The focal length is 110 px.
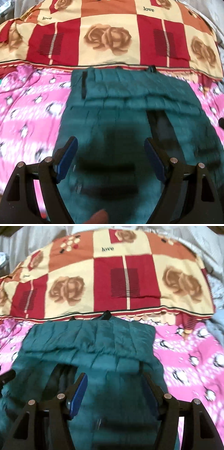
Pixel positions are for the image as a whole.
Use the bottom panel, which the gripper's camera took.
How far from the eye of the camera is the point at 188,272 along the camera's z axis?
0.32 meters

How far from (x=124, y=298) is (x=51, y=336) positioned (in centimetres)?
30.4

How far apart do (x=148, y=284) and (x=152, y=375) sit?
352 mm

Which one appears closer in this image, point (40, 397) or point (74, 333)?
point (40, 397)

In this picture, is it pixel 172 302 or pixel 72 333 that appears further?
pixel 172 302

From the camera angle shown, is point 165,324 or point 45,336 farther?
point 165,324

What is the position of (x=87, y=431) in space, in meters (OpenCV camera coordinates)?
(-0.042, 0.154, 0.123)

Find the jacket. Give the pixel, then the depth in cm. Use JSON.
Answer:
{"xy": [94, 338], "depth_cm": 26.2}

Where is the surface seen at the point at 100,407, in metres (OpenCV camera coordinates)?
(-0.021, 0.122, 0.159)

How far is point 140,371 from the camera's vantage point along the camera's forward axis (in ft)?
0.72

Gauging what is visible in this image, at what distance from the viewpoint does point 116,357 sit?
0.23 meters

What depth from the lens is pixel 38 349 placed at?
235mm

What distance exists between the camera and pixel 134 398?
0.17 metres

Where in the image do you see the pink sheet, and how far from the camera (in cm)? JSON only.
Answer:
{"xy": [197, 357], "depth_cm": 27.8}

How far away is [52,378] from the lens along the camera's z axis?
197 millimetres

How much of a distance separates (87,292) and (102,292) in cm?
6.7

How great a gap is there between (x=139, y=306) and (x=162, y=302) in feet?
0.33

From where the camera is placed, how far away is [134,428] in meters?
0.13

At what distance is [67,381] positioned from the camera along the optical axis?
196 mm
